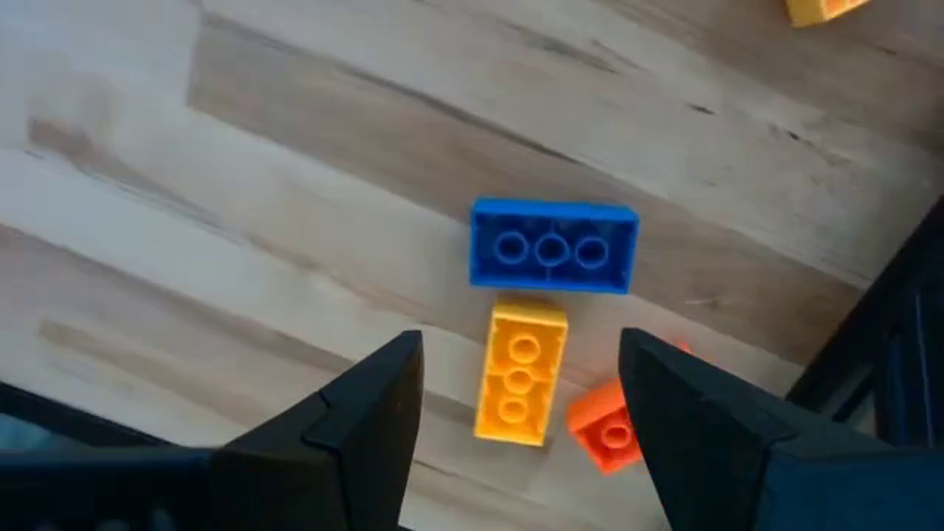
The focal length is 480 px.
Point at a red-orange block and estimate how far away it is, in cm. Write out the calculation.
Location: (608, 425)
Edge pixels: (590, 390), (614, 472)
Size in pixels = √((614 - 590)² + (472 - 390)²) = 85 px
Physical size ≈ 4.0 cm
Depth = focal length × physical size / size in pixels = 480 × 4.0 / 85 = 22.6 cm
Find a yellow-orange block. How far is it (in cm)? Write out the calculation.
Location: (519, 372)
Edge pixels: (510, 441), (532, 298)
Size in pixels = √((532 - 510)² + (441 - 298)²) = 145 px
Physical size ≈ 6.7 cm
Depth = focal length × physical size / size in pixels = 480 × 6.7 / 145 = 22.2 cm
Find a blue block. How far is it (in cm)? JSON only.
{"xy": [553, 248], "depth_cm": 18.7}
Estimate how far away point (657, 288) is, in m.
0.215
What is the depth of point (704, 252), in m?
0.208
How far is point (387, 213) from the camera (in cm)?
21.3
